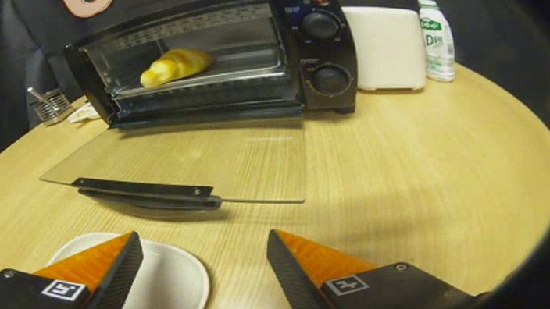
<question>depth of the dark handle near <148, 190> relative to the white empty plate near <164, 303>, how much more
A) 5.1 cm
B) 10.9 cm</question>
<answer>A</answer>
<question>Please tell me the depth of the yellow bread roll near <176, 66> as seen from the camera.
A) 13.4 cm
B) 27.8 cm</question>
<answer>B</answer>
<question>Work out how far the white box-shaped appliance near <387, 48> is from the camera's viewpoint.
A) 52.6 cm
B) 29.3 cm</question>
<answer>B</answer>
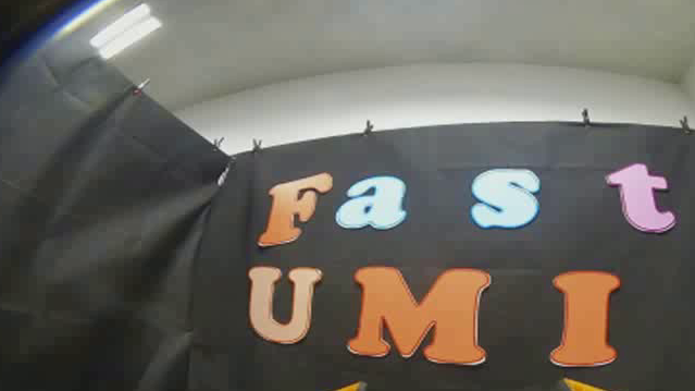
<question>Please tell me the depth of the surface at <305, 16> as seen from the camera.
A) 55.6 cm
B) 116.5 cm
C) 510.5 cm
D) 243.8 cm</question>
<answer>D</answer>
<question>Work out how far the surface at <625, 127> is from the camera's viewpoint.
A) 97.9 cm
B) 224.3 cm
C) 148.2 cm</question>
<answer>A</answer>
